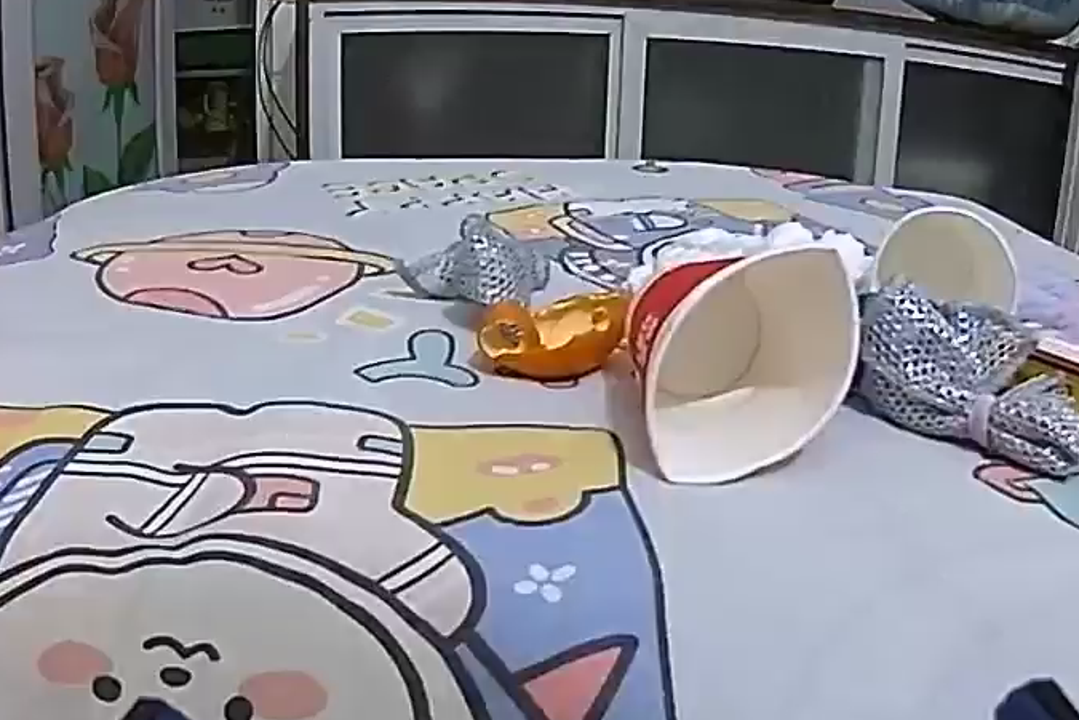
> Which way in the image would the orange wrapper need to slide to cover the red-and-white paper cup, right or left?
right
> The red-and-white paper cup would vanish from the frame earliest under a pan in which direction, right or left?
left
